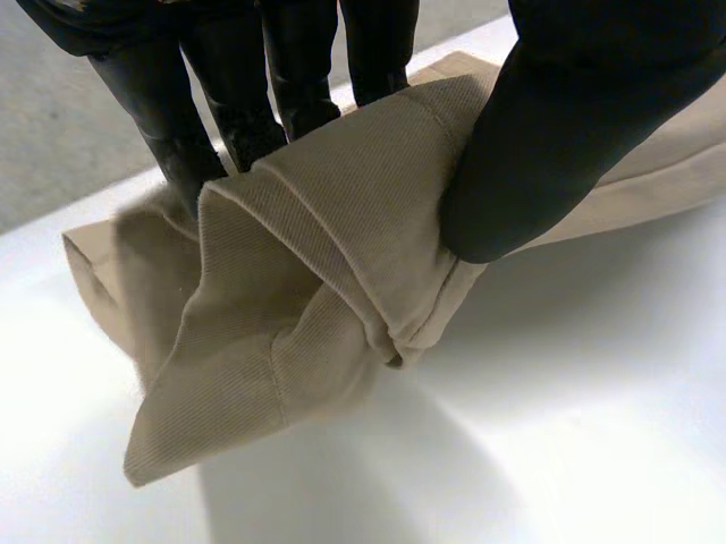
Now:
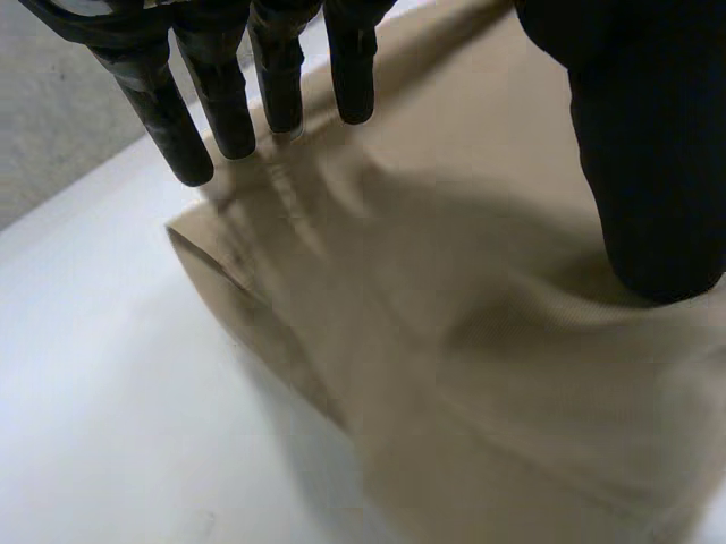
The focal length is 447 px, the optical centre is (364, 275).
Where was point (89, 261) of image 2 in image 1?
[46, 313]
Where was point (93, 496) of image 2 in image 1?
out of view
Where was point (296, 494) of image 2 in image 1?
out of view
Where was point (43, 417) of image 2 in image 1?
out of view
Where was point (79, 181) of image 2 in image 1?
[50, 216]
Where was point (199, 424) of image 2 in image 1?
[133, 520]
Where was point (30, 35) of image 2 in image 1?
[28, 74]
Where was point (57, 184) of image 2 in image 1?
[26, 215]
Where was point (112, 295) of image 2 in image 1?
[65, 357]
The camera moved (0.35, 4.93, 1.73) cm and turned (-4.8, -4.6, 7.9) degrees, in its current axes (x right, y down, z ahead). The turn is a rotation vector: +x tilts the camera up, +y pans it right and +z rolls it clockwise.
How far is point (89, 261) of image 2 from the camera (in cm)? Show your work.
In image 1: (46, 313)
Lens distortion: small
With the camera's turn undone = (46, 313) rotated by (4.8, 4.6, -7.9) degrees = (104, 313)
Shift in y = 313 − 261 = 52 px
Pixels from centre = 313 − 275 = 38 px
Depth = (focal length × move down − pixels from centre × move ahead) / shift = (447 × 4.93 − 38 × 1.73) / 52 = (2203.71 − 65.74) / 52 = 2137.97 / 52 = 41.1 cm
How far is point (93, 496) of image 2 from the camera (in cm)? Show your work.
In image 1: out of view, so can't triangulate
Depth by eye ≈ 25.2 cm
